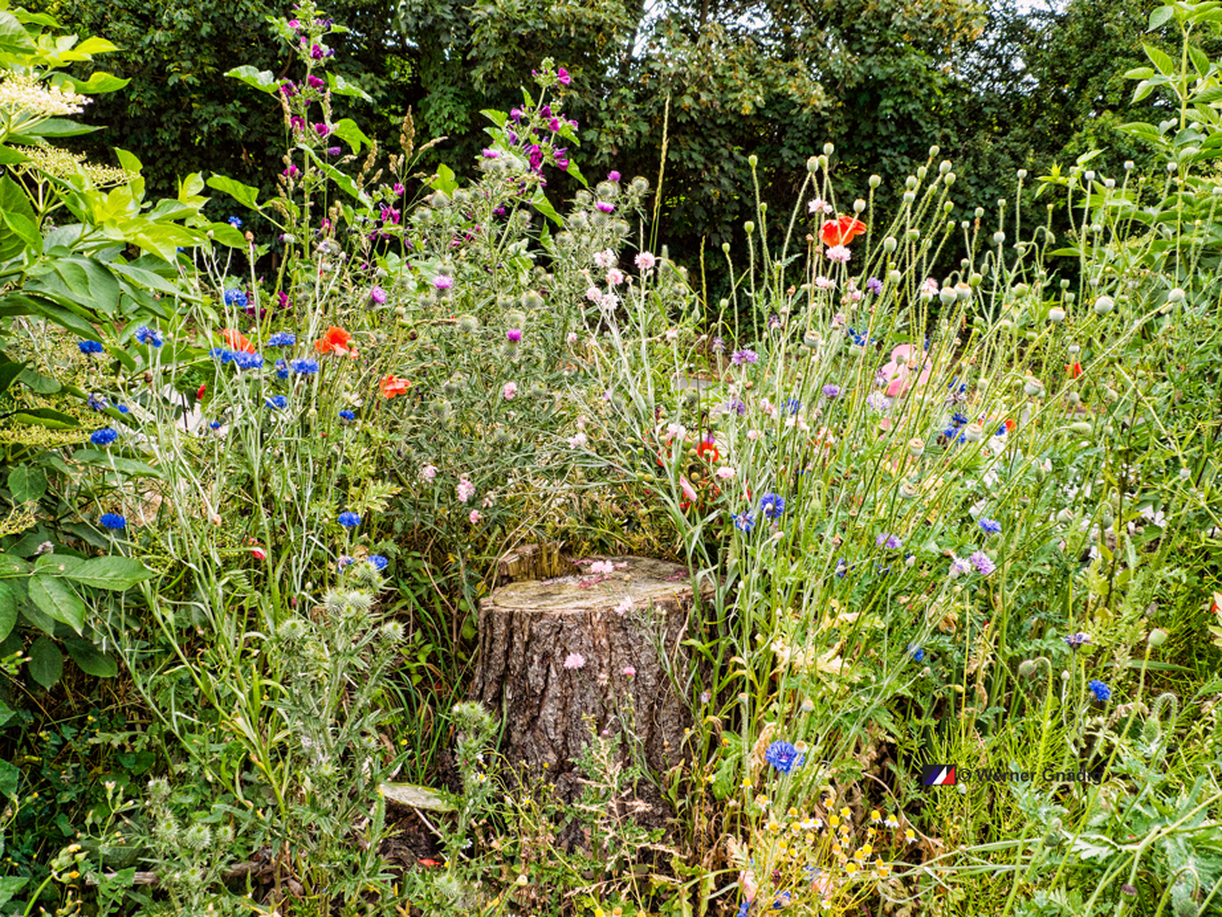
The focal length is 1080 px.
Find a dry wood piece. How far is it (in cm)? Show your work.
Location: (587, 663)
Opposite edges: (502, 742), (685, 575)
Span in pixels = √((685 - 502)² + (742 - 575)²) = 248 px
Actual span ≈ 35.0 cm
Depth = focal length × actual span / span in pixels = 1080 × 35.0 / 248 = 152.4 cm
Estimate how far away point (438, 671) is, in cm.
166.5
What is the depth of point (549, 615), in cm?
152.9
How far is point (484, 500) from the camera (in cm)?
166.3
